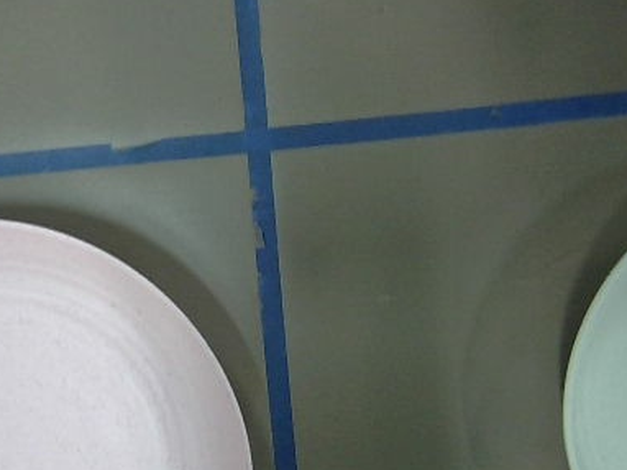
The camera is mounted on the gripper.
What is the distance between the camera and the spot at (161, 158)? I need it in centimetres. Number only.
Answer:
32.5
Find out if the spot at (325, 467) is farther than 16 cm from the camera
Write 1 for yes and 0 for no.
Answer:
1
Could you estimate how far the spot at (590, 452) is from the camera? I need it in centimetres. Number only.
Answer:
33.7
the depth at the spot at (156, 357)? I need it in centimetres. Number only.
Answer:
33.2
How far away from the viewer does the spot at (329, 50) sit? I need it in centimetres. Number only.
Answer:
32.5
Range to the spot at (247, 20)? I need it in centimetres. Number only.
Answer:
32.2
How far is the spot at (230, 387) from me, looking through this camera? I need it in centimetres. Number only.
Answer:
32.6
